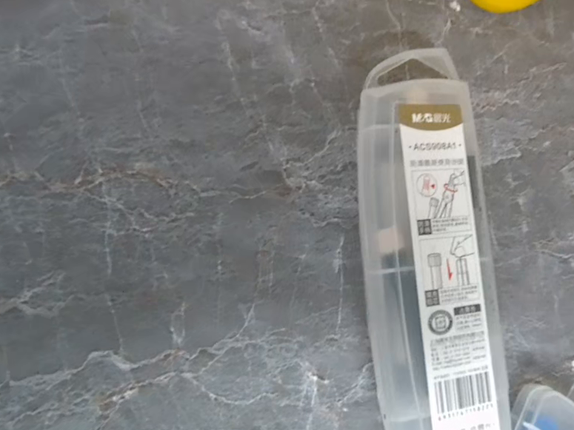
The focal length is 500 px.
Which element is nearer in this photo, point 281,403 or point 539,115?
point 281,403

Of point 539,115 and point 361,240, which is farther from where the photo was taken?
point 539,115

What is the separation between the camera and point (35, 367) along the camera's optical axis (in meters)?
0.165

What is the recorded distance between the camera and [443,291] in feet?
0.520

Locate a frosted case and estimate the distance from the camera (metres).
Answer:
(426, 269), 0.159 metres

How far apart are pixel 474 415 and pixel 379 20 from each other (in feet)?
0.457

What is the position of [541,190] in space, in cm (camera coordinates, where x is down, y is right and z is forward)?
(-0.9, 10.5, 18.6)

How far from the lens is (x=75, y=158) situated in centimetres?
17.3

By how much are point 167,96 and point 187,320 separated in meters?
0.069

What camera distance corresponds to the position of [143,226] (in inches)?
6.78

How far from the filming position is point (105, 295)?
169 millimetres

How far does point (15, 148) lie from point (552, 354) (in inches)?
7.67

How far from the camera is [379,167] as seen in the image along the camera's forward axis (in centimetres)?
16.3

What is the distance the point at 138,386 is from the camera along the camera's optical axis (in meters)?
0.166

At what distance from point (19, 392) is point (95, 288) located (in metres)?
0.032

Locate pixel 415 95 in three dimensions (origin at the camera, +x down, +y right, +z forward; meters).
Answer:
(-0.040, 0.046, 0.169)

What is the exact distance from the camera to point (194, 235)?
0.568ft
